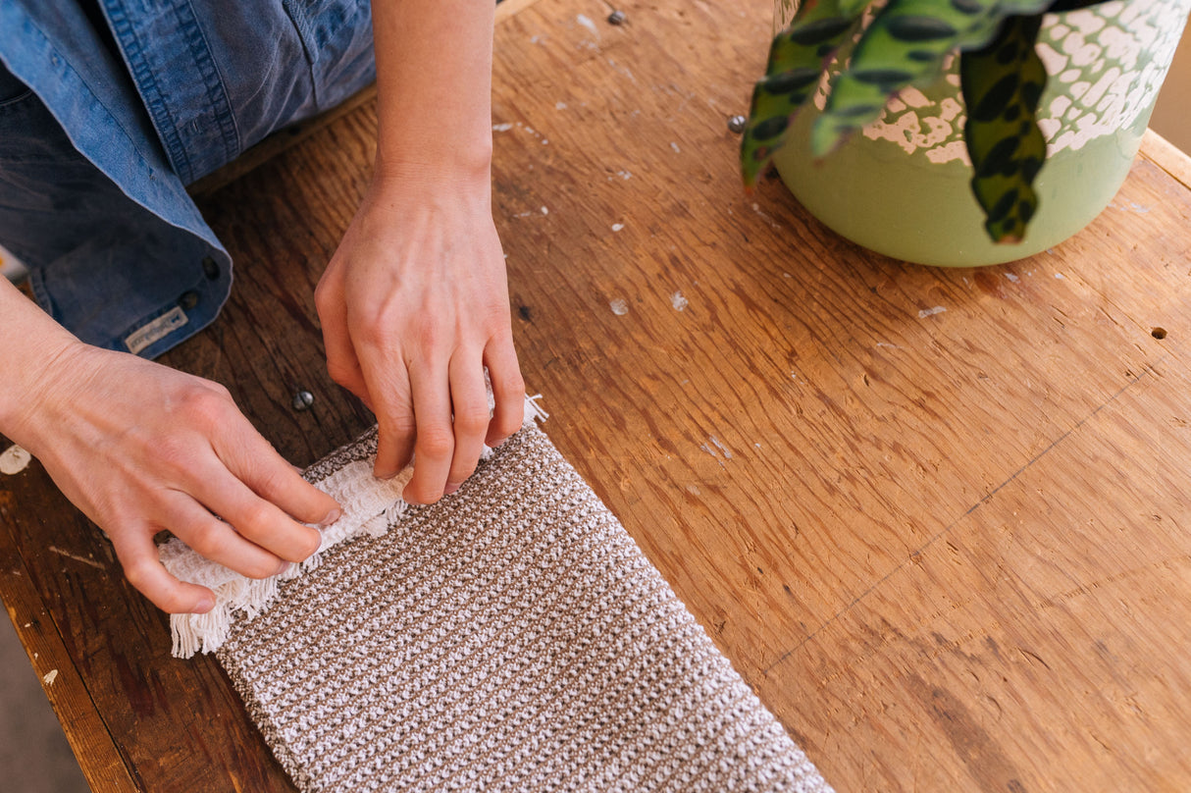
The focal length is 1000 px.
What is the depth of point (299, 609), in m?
0.679
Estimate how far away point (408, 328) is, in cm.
67.0
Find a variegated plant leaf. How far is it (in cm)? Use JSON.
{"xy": [1006, 127], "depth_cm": 51.2}
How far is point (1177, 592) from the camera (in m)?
0.679
